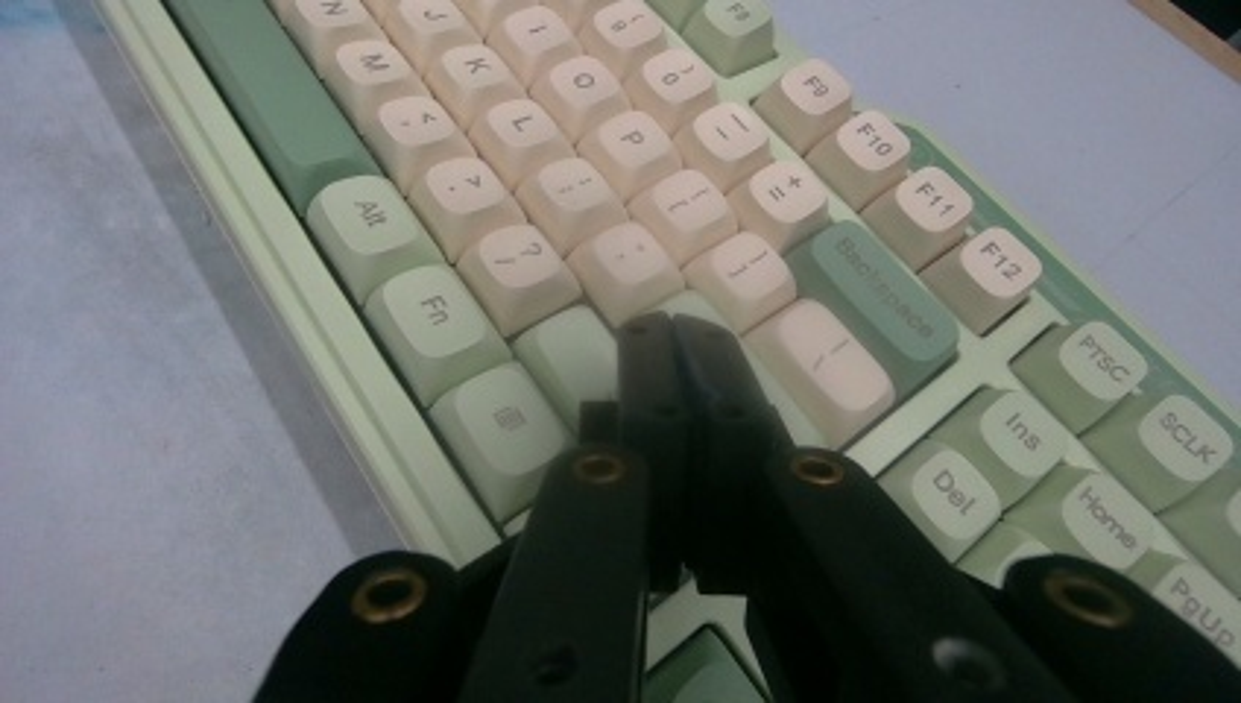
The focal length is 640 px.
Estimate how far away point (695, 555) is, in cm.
7.9
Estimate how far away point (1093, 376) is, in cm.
12.2
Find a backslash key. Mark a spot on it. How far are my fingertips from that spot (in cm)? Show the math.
Where the fingertips would meet: pixel (669, 388), depth ≈ 11.2 cm
Backslash key: pixel (829, 358), depth ≈ 11.8 cm
Ahead = object depth - fingertip depth = 11.8 - 11.2 = 0.6 cm
Right of the fingertips ≈ 3.0 cm
Down from the fingertips ≈ -0.5 cm
Distance = √(ahead² + right² + down²) = √(0.6² + 3.0² + (-0.5)²) = 3.1 cm
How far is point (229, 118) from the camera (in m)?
0.13
